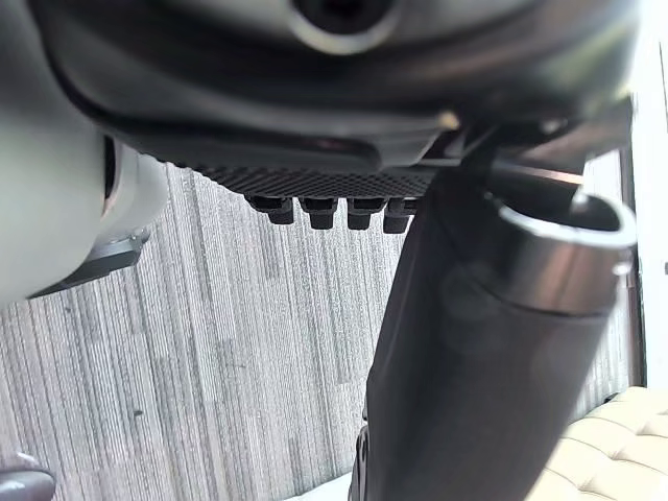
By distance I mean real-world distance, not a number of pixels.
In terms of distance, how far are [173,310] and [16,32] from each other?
49.7cm

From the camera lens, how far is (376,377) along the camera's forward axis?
2.72 inches

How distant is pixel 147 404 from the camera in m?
0.48

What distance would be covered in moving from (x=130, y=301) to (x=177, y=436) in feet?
0.75

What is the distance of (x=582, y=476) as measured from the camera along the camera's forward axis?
77.9cm

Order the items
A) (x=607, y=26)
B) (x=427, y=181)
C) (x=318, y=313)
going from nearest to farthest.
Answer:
(x=607, y=26) < (x=427, y=181) < (x=318, y=313)

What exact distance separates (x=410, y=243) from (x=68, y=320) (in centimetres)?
55.9

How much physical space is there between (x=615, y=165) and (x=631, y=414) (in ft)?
2.77

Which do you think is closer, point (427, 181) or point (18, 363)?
point (427, 181)

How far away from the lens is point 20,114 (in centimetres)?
7.4

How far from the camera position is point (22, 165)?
7.7 cm

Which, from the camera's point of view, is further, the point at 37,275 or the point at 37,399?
the point at 37,399

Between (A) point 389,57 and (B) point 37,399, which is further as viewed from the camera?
(B) point 37,399

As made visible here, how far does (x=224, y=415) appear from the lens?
1.762ft

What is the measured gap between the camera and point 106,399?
458mm

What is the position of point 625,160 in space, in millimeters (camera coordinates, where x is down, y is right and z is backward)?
(-403, 1039, -1142)

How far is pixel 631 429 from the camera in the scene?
0.91m

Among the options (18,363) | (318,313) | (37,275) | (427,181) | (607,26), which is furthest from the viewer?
(318,313)

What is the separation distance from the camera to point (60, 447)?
0.43 meters

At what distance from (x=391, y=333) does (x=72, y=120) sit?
0.10 metres

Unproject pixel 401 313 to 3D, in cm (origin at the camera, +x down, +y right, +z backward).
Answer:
(0.9, 1.1, -6.1)

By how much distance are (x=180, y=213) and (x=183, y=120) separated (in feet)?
1.72

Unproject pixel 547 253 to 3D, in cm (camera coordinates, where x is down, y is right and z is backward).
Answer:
(-0.2, 2.9, -4.5)
